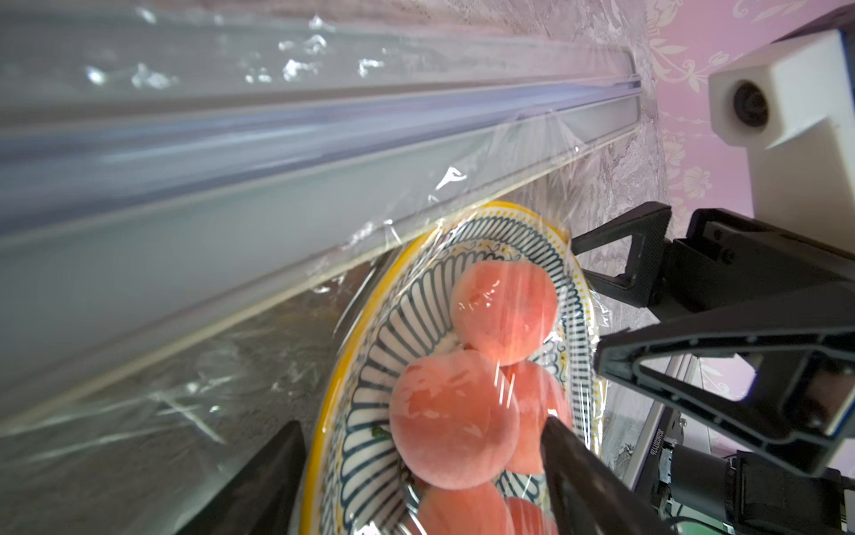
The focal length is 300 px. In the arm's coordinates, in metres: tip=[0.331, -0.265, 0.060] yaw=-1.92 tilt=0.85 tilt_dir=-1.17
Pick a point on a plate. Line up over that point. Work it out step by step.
Plate: pixel (354, 496)
Where the gripper would land: (400, 418)
Offset right in the image ~ -0.009 m
Offset up in the image ~ -0.027 m
Image right, in the arm's axes = (cos(yaw), sin(yaw)) = (cos(-1.92), sin(-1.92)) = (-0.342, -0.940)
Image up, in the arm's axes = (-sin(yaw), cos(yaw)) = (0.940, -0.342)
Move = offset right * image right + offset up * image up = -0.009 * (-0.342, -0.940) + (-0.027) * (0.940, -0.342) = (-0.022, 0.018) m
Goal = tip + move = (0.331, -0.265) + (-0.022, 0.018) = (0.309, -0.247) m
Length of the move = sqrt((-0.022)**2 + 0.018**2) = 0.028 m
Lined up already (within 0.02 m)? 0.028 >= 0.02, so no
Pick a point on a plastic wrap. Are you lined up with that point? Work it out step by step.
Plastic wrap: pixel (117, 461)
Where the gripper would land: (400, 418)
Offset right in the image ~ -0.074 m
Offset up in the image ~ -0.002 m
Image right, in the arm's axes = (cos(yaw), sin(yaw)) = (cos(-1.92), sin(-1.92)) = (-0.342, -0.940)
Image up, in the arm's axes = (-sin(yaw), cos(yaw)) = (0.940, -0.342)
Move = offset right * image right + offset up * image up = -0.074 * (-0.342, -0.940) + (-0.002) * (0.940, -0.342) = (0.023, 0.070) m
Goal = tip + move = (0.331, -0.265) + (0.023, 0.070) = (0.354, -0.195) m
Length of the move = sqrt(0.023**2 + 0.070**2) = 0.074 m
Lined up (within 0.02 m)? 0.074 >= 0.02, so no
